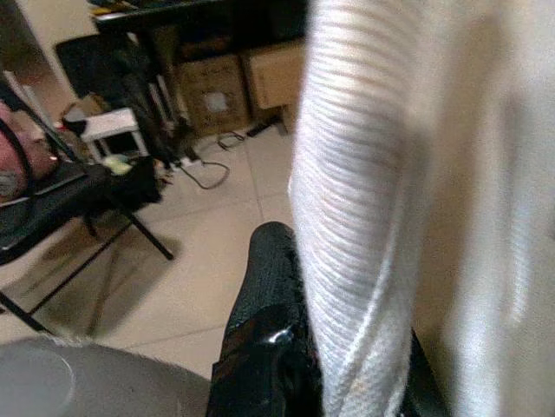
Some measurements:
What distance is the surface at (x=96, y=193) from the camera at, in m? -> Around 0.919m.
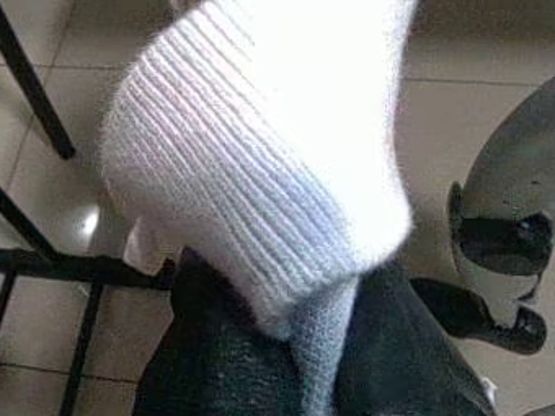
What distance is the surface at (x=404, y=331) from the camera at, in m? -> Around 0.063m.
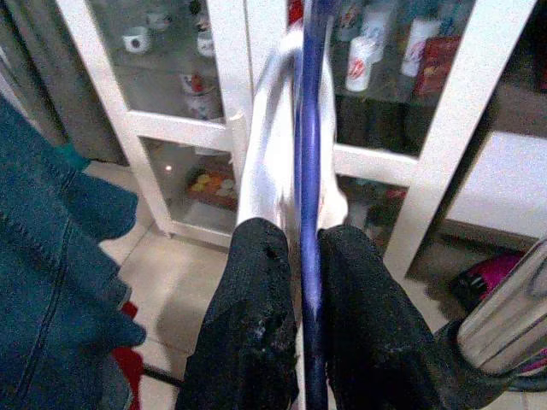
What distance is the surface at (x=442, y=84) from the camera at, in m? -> Around 0.511m.
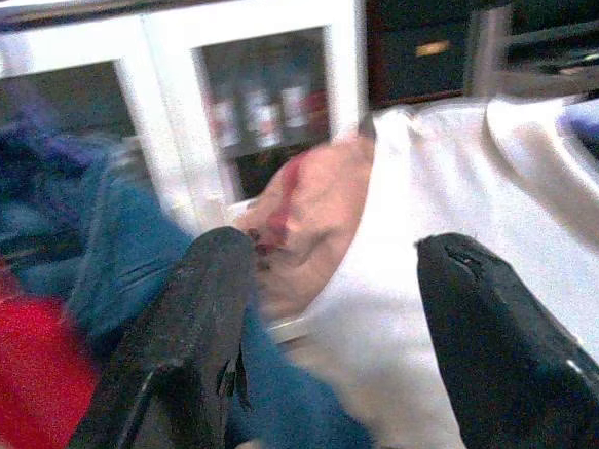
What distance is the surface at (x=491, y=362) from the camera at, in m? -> Around 0.069m.
